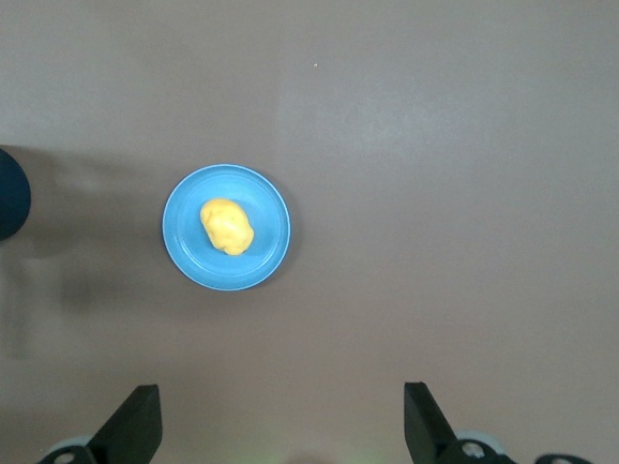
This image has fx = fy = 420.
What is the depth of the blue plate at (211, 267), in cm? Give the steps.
Real span ≈ 19.8 cm
Edges: (163, 227), (289, 227)
Span in the image = 289 - 163 = 126 px
Distance = focal length * real span / span in the image = 420 * 19.8 / 126 = 66.0 cm
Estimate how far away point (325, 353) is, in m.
0.703
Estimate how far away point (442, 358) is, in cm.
70.5
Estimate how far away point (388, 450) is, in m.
0.734
